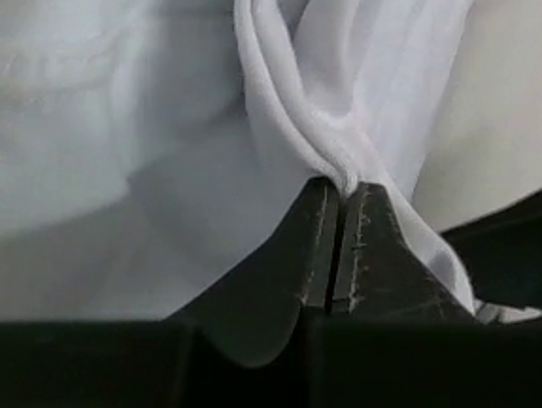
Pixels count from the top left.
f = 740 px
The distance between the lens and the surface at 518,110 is 0.44 m.
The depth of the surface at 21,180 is 0.14 m.
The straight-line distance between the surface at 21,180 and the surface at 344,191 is 0.06 m.
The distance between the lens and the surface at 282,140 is 0.15 m.
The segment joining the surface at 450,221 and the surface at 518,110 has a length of 0.10 m.
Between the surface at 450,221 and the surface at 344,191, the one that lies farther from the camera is the surface at 450,221.
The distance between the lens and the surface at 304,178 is 0.15 m.
